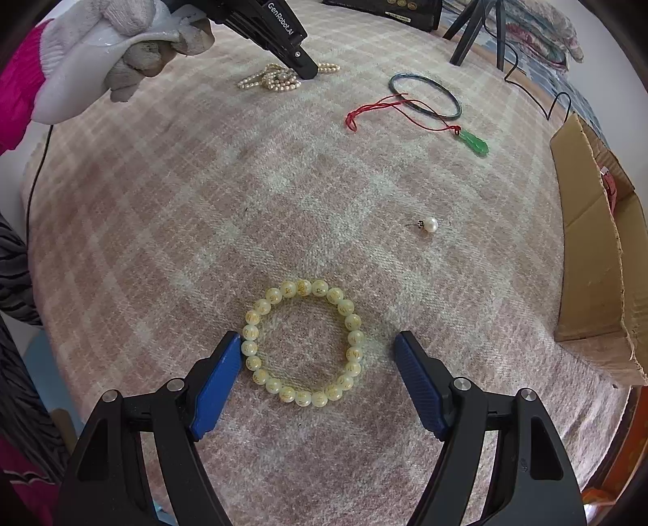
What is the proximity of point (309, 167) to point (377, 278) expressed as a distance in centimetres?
7.6

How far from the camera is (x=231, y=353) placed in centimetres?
9.8

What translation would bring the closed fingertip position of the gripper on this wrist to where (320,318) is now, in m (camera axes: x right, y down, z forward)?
(0.000, -0.013, -0.013)

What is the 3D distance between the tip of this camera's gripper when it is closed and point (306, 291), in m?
0.030

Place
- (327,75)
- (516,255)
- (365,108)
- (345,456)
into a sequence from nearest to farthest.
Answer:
(345,456) < (516,255) < (365,108) < (327,75)

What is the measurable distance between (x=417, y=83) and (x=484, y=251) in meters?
0.174

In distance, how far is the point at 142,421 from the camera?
0.179 feet

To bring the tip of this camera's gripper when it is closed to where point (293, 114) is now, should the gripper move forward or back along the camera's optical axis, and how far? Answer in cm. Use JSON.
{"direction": "forward", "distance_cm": 2.4}

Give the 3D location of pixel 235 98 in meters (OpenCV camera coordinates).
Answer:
(-0.068, -0.140, 0.161)

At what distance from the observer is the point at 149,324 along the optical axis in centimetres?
11.3

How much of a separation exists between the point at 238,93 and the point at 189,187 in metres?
0.101

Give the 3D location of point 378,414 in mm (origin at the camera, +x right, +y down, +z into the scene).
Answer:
(29, 70, 103)

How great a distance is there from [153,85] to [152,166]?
0.506ft

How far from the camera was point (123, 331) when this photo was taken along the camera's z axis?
111 mm

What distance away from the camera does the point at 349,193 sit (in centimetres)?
13.5

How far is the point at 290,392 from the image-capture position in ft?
0.341

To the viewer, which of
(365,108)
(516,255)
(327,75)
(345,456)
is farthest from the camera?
(327,75)

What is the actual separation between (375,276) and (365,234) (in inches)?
0.91

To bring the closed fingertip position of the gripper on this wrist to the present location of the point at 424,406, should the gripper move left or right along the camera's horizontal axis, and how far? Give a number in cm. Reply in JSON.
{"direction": "right", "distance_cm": 3.7}

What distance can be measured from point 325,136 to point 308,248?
8.0 cm

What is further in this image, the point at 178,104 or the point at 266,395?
the point at 178,104

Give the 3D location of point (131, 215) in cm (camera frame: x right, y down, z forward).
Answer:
(-12.8, -3.6, 13.2)

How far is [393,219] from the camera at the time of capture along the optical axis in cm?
13.1

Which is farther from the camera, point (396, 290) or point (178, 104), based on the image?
point (178, 104)

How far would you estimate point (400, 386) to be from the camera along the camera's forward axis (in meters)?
0.106

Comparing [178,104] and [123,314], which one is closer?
[123,314]

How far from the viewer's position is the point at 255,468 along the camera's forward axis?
94mm
